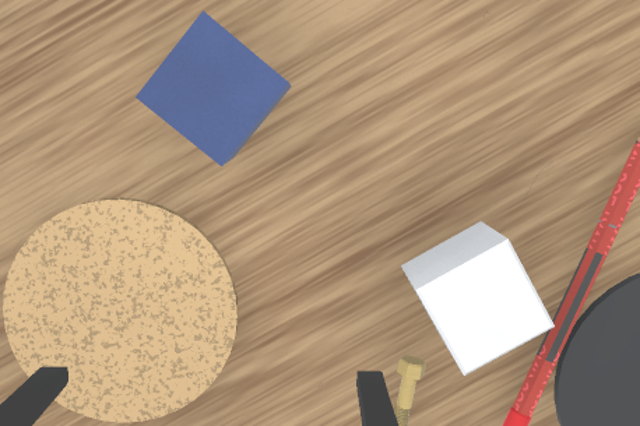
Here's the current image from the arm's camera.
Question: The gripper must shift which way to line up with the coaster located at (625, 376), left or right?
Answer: The lateral correction needed for the coaster located at (625, 376) is to the right.

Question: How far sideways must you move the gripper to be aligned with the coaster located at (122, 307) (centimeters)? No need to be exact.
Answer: Lining my fingers up with the coaster located at (122, 307) takes a sideways move of 5 cm to the left.

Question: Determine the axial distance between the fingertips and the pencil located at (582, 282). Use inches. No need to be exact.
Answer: Projected onto the approach axis, the distance from the fingertips to the pencil located at (582, 282) comes to 4 in.

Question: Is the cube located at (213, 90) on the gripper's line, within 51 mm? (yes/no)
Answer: No.

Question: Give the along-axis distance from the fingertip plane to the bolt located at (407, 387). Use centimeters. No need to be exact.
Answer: In the pointing direction, the distance still to close between the jaws and the bolt located at (407, 387) is 9 cm.

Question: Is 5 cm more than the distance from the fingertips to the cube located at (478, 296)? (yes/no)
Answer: No.

